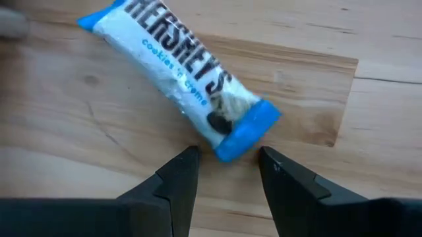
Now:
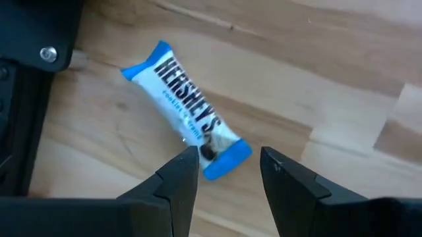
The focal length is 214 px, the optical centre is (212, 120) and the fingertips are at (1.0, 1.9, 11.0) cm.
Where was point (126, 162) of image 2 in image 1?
[114, 157]
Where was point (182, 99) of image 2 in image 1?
[173, 49]
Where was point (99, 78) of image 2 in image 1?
[50, 46]
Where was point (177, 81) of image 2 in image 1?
[161, 23]
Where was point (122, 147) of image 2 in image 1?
[103, 137]
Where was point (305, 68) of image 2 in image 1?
out of view
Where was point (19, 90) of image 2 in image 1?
out of view
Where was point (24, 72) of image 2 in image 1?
out of view
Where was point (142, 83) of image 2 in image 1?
[110, 32]
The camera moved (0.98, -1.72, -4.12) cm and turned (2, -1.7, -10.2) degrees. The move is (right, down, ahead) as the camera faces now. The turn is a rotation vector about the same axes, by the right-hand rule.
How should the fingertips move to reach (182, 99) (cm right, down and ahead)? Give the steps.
Match in image 1: (173, 49)
Lens distortion: small
Without the rotation = (173, 49) rotated by (-2, 1.7, 10.2) degrees = (192, 52)
Shift in y = 52 - 99 = -47 px
Pixels from centre = 52 - 120 = -68 px
Depth = (focal length × move down - pixels from centre × move ahead) / shift = (214 × (-1.72) - (-68) × (-4.12)) / (-47) = (-368.08 - 280.16) / (-47) = -648.24 / (-47) = 13.8 cm
Right of the camera = (x - centre x) × depth / focal length = (182 - 212) × 13.8 / 214 = -1.9 cm
Down from the camera = (y - centre y) × depth / focal length = (99 - 120) × 13.8 / 214 = -1.4 cm
From the fingertips = (right, down, depth) - fingertips = (-1.9, -1.4, 13.8) - (1.0, 1.9, 11.0) = (-2.9, -3.3, 2.8) cm
Between the fingers? no
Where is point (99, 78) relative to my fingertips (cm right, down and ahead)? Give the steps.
Match in image 1: (50, 46)
Lens distortion: small
Without the rotation = (50, 46) rotated by (-2, 1.7, 10.2) degrees = (76, 30)
Shift in y = 30 - 78 = -48 px
Pixels from centre = 30 - 120 = -90 px
Depth = (focal length × move down - pixels from centre × move ahead) / shift = (214 × (-1.72) - (-90) × (-4.12)) / (-48) = (-368.08 - 370.8) / (-48) = -738.88 / (-48) = 15.4 cm
Right of the camera = (x - centre x) × depth / focal length = (99 - 212) × 15.4 / 214 = -8.1 cm
Down from the camera = (y - centre y) × depth / focal length = (78 - 120) × 15.4 / 214 = -3.0 cm
From the fingertips = (right, down, depth) - fingertips = (-8.1, -3.0, 15.4) - (1.0, 1.9, 11.0) = (-9.1, -4.9, 4.4) cm
Between the fingers? no
